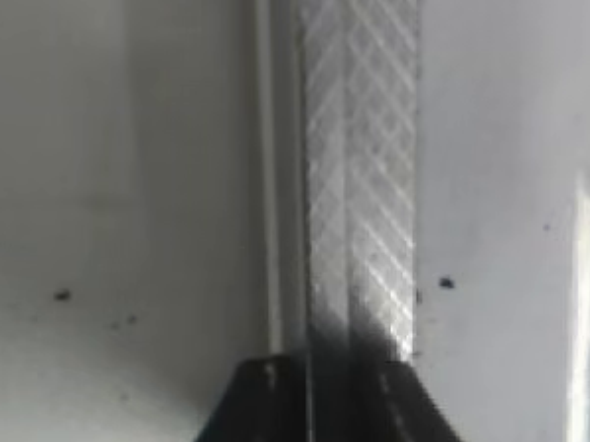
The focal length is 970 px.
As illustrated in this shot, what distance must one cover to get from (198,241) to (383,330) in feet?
0.081

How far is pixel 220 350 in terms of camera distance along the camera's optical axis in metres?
0.120

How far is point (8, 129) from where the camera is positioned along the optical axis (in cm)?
10.3

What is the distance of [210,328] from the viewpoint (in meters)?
0.118

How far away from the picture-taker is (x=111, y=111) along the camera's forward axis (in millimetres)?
105

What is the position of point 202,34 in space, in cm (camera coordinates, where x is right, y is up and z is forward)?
(-1.0, 2.0, 10.5)

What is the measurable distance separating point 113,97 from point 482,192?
0.153 feet

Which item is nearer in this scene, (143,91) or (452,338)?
(143,91)

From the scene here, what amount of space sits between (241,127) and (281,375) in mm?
29

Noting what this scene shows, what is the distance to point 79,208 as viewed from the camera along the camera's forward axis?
10.8 cm

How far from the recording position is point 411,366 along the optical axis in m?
0.119

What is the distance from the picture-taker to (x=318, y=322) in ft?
0.372

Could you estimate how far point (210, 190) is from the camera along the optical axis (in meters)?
0.111

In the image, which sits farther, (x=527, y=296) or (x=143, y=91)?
(x=527, y=296)

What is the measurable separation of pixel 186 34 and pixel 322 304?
0.035 m

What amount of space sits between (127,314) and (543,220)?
5.4 cm

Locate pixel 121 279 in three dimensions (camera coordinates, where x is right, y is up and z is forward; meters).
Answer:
(-0.020, -0.007, 0.112)

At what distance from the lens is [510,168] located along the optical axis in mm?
120

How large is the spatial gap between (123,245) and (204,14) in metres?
0.028

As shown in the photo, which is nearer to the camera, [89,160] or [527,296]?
[89,160]

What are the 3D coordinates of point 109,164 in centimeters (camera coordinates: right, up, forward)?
(-2.1, 0.6, 10.7)
